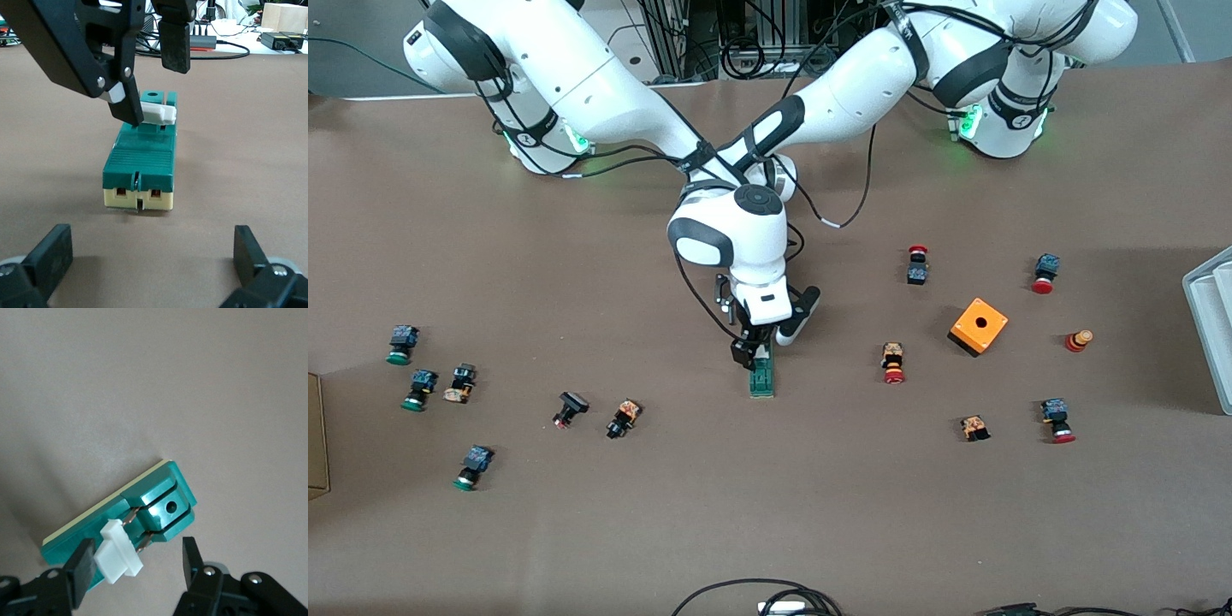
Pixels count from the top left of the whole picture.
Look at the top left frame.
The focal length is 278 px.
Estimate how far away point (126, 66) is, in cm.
14.7
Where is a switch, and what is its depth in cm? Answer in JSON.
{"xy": [140, 168], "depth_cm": 17.0}
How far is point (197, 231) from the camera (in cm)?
16.5
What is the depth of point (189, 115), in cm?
31.5
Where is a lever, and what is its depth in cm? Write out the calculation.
Location: (158, 113)
Edges: (157, 124), (159, 103)
Apparent span = sqrt((159 - 157)**2 + (124 - 103)**2) = 21 px
True span ~ 1.5 cm
Depth = focal length * true span / apparent span = 278 * 1.5 / 21 = 19.9 cm
